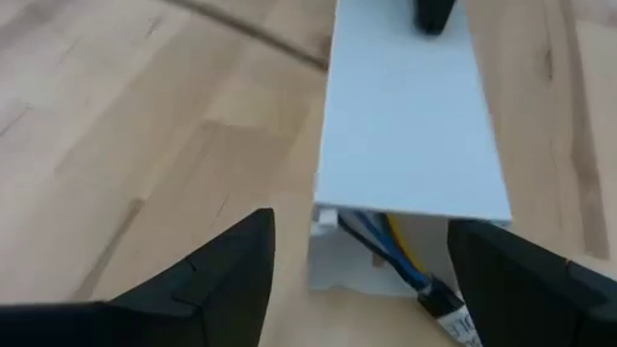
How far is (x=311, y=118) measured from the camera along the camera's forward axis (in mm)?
177

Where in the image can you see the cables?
(392, 259)

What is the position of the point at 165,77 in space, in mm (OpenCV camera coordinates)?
(-67, -45, 190)

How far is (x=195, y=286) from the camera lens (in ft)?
0.215

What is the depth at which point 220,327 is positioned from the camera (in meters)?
0.068

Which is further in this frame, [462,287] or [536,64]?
[536,64]

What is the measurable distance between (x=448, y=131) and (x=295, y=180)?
65mm

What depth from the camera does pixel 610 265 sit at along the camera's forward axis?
14.1 cm

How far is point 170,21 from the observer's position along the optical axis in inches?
8.37

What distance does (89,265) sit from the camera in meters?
0.141

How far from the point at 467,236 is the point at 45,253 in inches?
5.46

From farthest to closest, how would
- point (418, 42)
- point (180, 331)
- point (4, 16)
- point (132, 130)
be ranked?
1. point (4, 16)
2. point (132, 130)
3. point (418, 42)
4. point (180, 331)

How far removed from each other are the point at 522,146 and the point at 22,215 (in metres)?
0.202

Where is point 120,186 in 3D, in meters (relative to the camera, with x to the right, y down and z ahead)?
(-0.072, 0.005, 0.158)

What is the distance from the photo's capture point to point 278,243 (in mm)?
145

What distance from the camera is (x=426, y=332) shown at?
5.07 inches

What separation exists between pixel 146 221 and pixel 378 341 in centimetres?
9.2

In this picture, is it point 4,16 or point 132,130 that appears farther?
point 4,16
